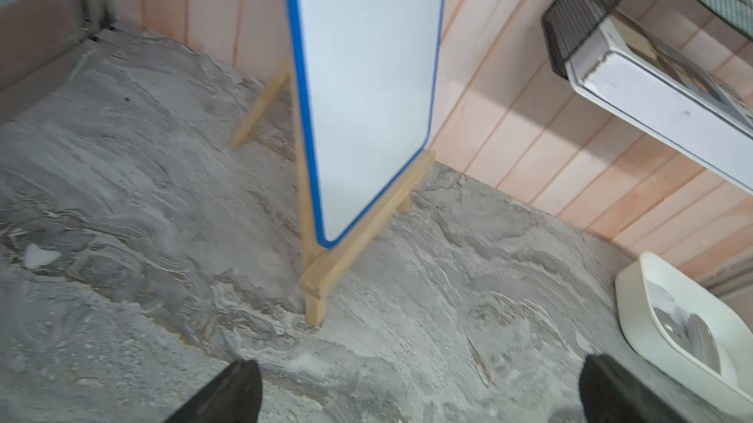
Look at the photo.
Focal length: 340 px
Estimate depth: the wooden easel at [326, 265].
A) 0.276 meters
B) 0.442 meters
A
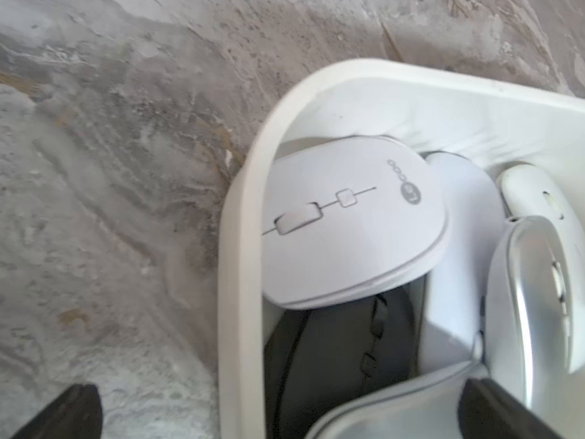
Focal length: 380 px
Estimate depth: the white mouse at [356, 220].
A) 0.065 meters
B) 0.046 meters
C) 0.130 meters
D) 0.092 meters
C
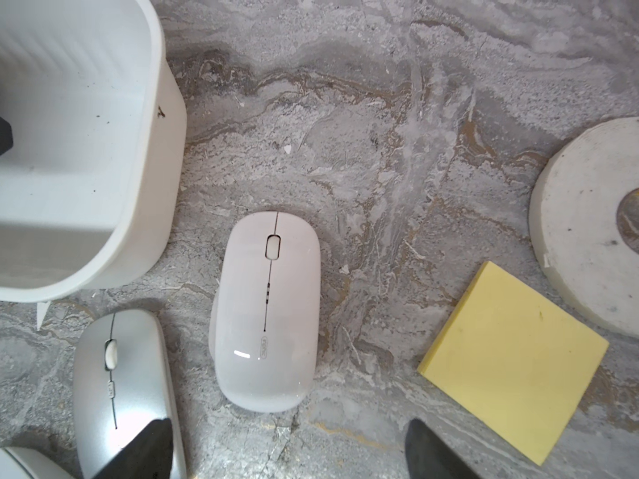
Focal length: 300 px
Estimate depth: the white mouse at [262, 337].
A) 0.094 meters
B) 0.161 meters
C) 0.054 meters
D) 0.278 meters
B
